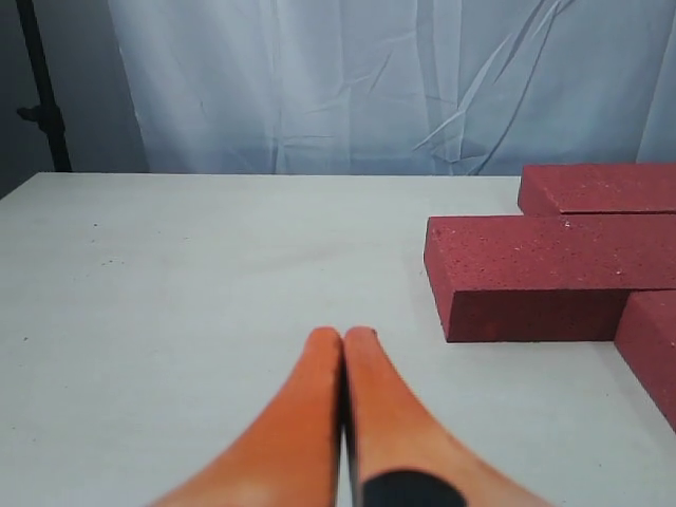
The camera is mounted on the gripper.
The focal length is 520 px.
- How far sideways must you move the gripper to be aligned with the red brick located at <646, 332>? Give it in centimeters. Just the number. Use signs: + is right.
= +21.4
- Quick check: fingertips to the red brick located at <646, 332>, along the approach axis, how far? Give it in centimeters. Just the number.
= 21.6
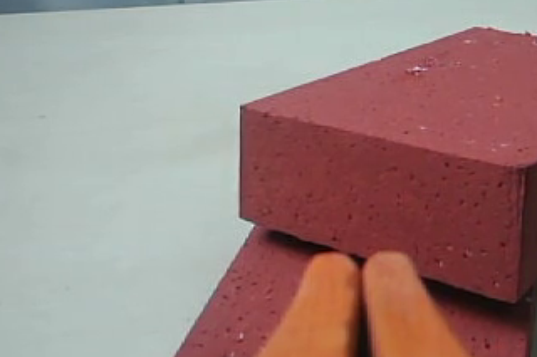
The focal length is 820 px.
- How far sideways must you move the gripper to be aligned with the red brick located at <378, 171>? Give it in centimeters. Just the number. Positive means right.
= +0.8
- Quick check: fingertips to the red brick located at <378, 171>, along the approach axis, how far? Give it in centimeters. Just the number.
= 17.3
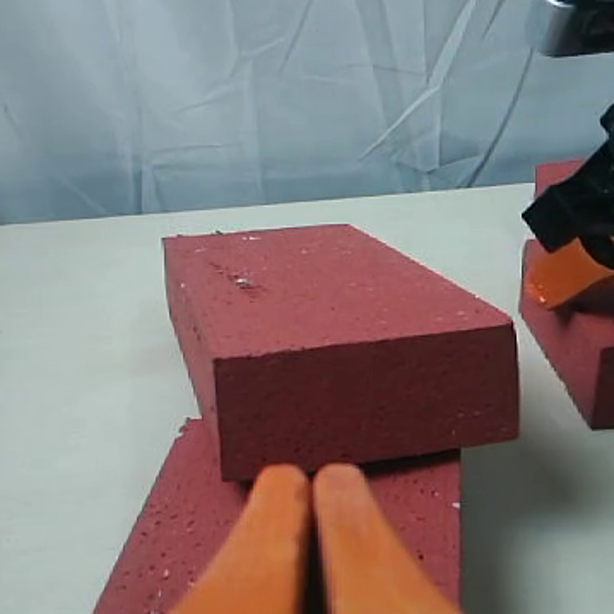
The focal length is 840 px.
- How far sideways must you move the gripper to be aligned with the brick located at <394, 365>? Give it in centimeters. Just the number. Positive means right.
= +3.0
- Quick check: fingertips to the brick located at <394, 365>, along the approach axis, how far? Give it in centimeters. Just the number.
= 16.3
